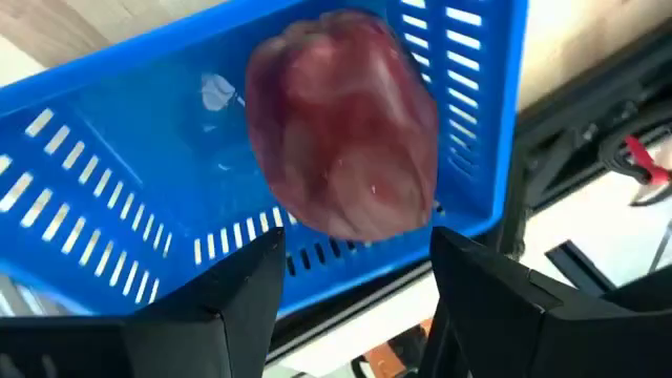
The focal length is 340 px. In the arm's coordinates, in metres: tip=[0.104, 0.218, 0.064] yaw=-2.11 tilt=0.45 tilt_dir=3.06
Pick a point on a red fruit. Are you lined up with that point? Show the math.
Red fruit: at (347, 137)
Spot straight below the gripper: (327, 124)
Gap right in the image ~ -0.003 m
Gap up in the image ~ 0.028 m, ignoring height (the point only appears below the landing spot because of the viewpoint)
Image right, in the arm's axes = (cos(yaw), sin(yaw)) = (cos(-2.11), sin(-2.11)) = (-0.513, -0.858)
Image up, in the arm's axes = (-sin(yaw), cos(yaw)) = (0.858, -0.513)
Move = gap right * image right + gap up * image up = -0.003 * (-0.513, -0.858) + 0.028 * (0.858, -0.513) = (0.026, -0.012) m
Goal = tip + move = (0.104, 0.218) + (0.026, -0.012) = (0.130, 0.206) m
Length of the move = sqrt(0.026**2 + (-0.012)**2) = 0.029 m
Lined up (within 0.02 m)? 0.029 >= 0.02, so no
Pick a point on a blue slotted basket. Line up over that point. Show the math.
Blue slotted basket: at (95, 147)
Spot straight below the gripper: (327, 124)
Gap right in the image ~ -0.097 m
Gap up in the image ~ 0.007 m, ignoring height (the point only appears below the landing spot because of the viewpoint)
Image right, in the arm's axes = (cos(yaw), sin(yaw)) = (cos(-2.11), sin(-2.11)) = (-0.513, -0.858)
Image up, in the arm's axes = (-sin(yaw), cos(yaw)) = (0.858, -0.513)
Move = gap right * image right + gap up * image up = -0.097 * (-0.513, -0.858) + 0.007 * (0.858, -0.513) = (0.056, 0.080) m
Goal = tip + move = (0.104, 0.218) + (0.056, 0.080) = (0.160, 0.298) m
Length of the move = sqrt(0.056**2 + 0.080**2) = 0.098 m
Lined up already (within 0.02 m)? 0.098 >= 0.02, so no
